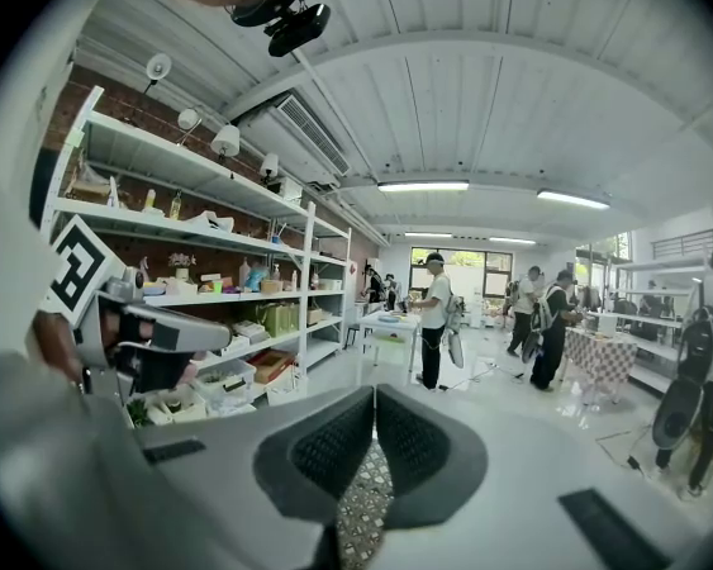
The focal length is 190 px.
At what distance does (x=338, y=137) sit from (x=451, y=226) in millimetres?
3232

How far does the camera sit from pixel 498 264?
4588 mm

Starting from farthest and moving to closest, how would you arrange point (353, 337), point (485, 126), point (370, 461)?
point (353, 337), point (485, 126), point (370, 461)

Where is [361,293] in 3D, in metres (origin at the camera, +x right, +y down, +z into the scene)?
(0.139, 0.229, 5.300)

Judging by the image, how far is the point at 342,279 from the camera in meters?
2.971

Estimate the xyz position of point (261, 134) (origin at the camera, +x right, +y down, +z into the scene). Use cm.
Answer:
(-99.5, -153.0, 158.2)

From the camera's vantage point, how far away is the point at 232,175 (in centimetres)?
111.1

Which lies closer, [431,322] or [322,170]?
[431,322]

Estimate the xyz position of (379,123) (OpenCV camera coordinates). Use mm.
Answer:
(217, -1775, 1732)

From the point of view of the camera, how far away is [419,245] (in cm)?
537.2

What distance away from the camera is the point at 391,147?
83.40 inches

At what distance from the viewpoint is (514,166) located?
1.836 metres

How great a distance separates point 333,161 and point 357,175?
0.871 m

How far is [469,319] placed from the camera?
16.680 feet

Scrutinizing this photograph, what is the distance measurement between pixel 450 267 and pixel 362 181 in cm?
370.5

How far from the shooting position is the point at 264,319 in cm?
168.7

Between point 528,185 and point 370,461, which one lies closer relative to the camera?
point 370,461

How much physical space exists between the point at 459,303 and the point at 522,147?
6.661 ft

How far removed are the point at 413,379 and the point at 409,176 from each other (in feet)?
9.458

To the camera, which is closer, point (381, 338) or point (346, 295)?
point (381, 338)

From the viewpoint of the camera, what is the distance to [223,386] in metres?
1.037

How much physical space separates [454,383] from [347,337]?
1.828m

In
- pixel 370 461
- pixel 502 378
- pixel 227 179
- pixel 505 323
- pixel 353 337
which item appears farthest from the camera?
pixel 505 323
